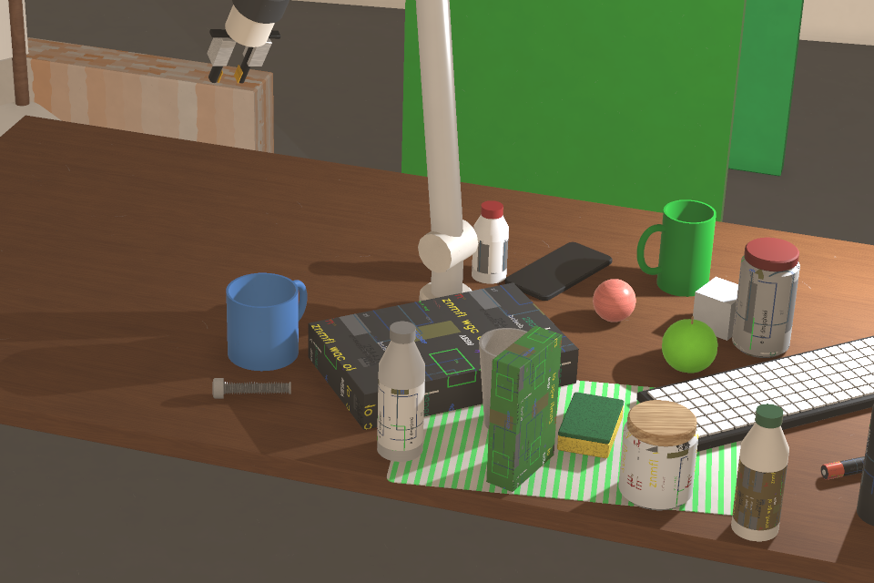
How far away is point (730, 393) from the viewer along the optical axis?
2523mm

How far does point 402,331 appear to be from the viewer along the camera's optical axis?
2.34 meters

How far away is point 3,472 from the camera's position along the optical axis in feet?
12.17

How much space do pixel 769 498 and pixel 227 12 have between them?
373.2 centimetres

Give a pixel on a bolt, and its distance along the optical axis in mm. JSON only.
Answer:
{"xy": [247, 388], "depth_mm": 2508}

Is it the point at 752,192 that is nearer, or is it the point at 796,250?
the point at 796,250

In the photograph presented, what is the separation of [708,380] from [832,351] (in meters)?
0.19

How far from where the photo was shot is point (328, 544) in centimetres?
354.6

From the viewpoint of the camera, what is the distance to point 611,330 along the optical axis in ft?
8.82

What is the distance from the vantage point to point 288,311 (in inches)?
100.37

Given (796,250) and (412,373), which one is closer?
(412,373)

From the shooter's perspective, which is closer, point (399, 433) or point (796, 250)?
point (399, 433)

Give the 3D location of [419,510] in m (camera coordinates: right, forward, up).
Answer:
(-0.032, 3.643, -0.391)

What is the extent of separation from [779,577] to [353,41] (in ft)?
8.21

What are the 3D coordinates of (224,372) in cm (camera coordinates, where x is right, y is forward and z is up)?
(-26.7, 256.8, -10.1)

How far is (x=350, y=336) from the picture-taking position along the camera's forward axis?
8.369 ft

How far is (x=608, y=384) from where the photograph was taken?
8.419ft

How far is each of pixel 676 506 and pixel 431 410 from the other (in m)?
0.34

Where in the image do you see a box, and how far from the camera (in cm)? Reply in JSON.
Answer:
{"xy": [523, 407], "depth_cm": 231.1}
